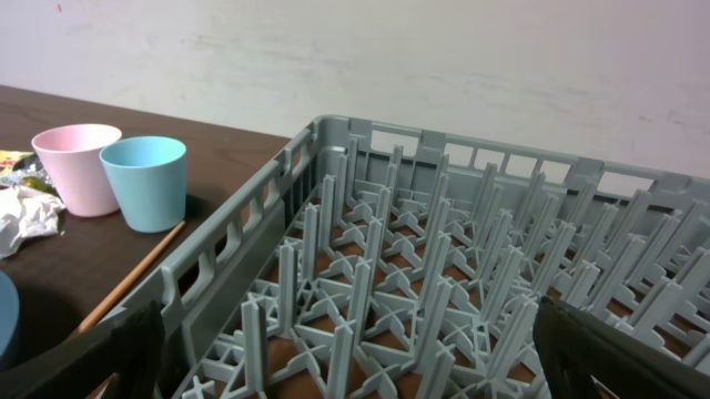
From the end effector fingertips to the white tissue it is 41.4 centimetres.
